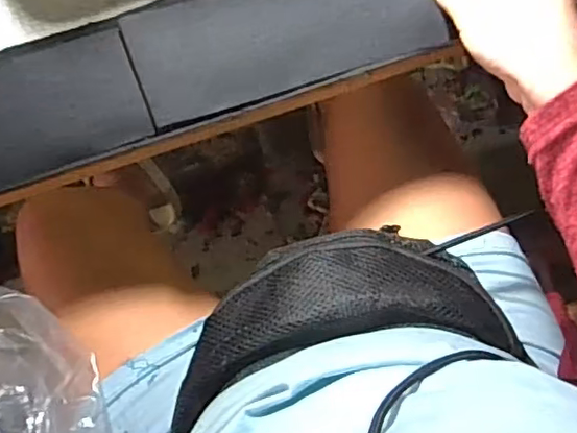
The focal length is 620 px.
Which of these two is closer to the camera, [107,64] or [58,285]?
[107,64]

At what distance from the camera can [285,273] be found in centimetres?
43.8

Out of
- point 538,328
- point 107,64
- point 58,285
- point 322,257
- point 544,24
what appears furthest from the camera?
point 58,285

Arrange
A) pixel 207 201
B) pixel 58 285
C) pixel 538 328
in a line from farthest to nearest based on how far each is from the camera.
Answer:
pixel 207 201
pixel 58 285
pixel 538 328

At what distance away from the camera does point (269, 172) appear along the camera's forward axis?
3.650 ft

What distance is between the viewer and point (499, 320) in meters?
0.417

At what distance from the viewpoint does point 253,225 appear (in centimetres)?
114.6

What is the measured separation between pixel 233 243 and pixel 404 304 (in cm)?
74.8

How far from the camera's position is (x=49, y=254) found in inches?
22.55

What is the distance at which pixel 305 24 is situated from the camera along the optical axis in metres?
0.408

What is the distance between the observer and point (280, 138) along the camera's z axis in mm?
1089

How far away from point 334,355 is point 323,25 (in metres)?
0.209

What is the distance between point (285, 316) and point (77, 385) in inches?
7.06

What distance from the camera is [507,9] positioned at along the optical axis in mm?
350

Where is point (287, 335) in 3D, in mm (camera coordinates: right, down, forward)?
(-1, 85, 428)

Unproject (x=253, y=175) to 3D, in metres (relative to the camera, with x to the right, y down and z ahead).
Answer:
(-0.061, -0.067, 1.114)

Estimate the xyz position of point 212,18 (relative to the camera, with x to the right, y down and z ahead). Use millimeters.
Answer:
(-45, -117, 397)

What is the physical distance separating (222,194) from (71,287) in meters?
0.566

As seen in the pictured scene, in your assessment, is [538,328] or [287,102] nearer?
[287,102]

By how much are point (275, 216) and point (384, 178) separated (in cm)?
57.5

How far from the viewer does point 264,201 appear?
1.131 metres

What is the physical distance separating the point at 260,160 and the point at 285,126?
73mm

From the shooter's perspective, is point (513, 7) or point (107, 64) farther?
point (107, 64)
